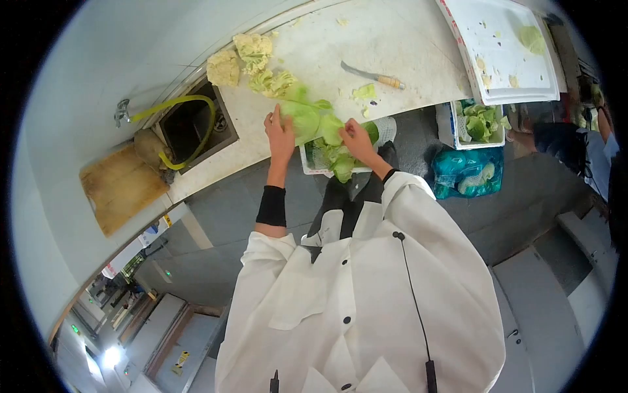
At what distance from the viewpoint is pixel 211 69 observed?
472 mm

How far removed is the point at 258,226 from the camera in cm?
43.4

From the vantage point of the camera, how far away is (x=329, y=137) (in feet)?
1.803

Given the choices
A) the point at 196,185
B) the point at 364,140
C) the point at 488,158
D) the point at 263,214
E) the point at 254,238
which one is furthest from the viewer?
the point at 488,158

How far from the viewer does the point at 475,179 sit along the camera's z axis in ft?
3.854

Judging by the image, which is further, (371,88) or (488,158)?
(488,158)

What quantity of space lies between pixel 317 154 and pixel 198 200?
1.301 metres

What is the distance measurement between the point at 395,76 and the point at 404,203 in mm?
404

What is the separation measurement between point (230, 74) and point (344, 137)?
43.4 cm

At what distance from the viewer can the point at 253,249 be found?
15.27 inches

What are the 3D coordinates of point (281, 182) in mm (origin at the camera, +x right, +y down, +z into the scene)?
(-83, -46, 458)

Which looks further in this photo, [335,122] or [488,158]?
[488,158]

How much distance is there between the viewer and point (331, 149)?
1.051 meters

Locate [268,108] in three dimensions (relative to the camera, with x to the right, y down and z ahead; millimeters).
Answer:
(-159, -303, 592)

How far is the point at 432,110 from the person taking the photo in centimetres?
113.0

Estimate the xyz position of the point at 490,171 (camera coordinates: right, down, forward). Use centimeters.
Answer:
(133.9, -24.1, 111.4)

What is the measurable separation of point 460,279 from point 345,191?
0.793 meters

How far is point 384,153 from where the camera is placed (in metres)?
1.098

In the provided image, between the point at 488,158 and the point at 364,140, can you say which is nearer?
the point at 364,140

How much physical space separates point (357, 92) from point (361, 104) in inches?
1.61

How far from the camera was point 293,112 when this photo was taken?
0.472m

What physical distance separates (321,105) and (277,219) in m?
0.322

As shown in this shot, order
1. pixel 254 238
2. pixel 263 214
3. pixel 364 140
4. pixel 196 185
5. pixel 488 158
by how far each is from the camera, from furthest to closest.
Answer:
pixel 488 158
pixel 196 185
pixel 364 140
pixel 263 214
pixel 254 238
